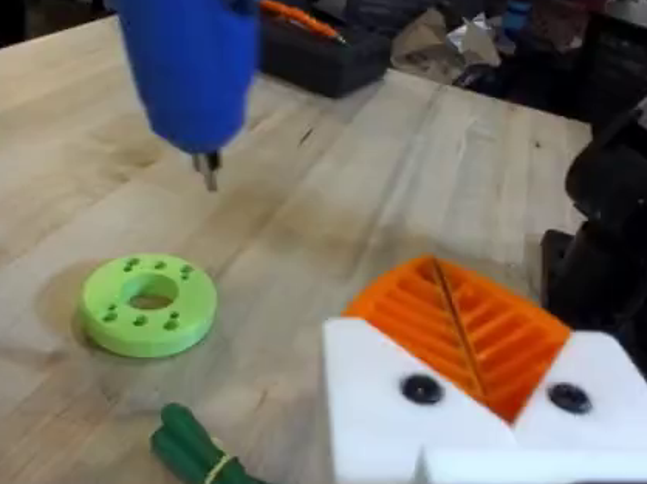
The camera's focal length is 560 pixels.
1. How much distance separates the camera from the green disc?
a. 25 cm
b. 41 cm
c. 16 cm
b. 41 cm
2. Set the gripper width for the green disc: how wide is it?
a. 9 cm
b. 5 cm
a. 9 cm
